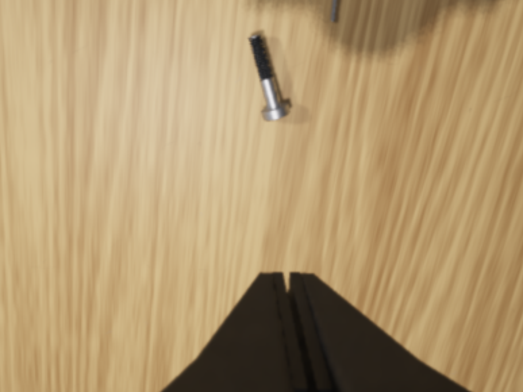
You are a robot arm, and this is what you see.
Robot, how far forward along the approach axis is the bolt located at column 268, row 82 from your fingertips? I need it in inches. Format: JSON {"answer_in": 9}
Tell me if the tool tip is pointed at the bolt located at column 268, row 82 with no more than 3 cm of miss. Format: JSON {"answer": true}
